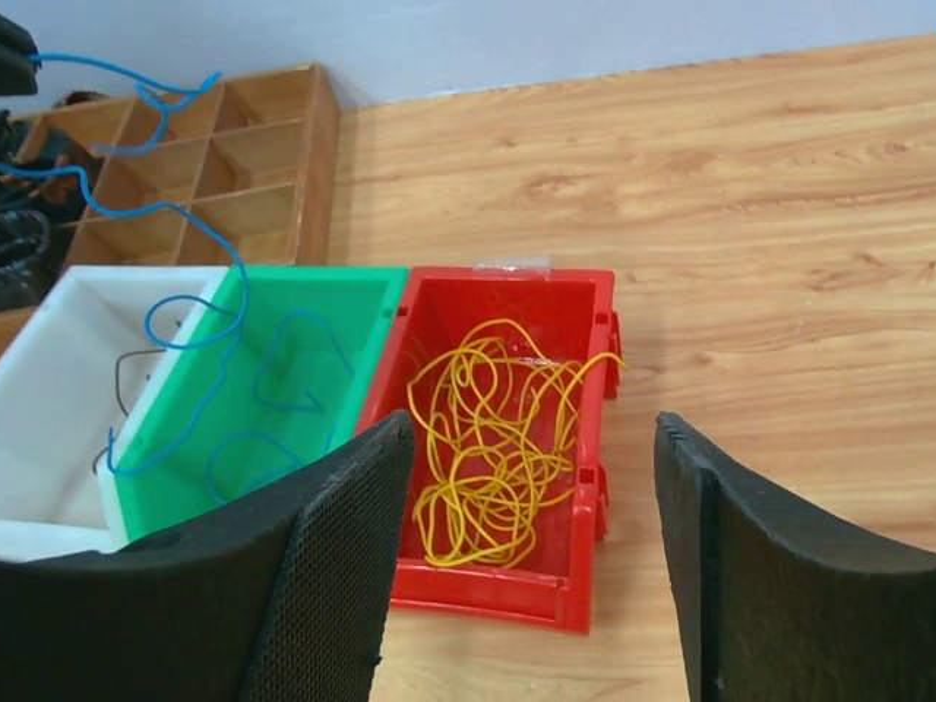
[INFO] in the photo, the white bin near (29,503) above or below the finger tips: Below.
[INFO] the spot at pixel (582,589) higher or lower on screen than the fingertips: Lower.
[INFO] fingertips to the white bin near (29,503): 403 millimetres.
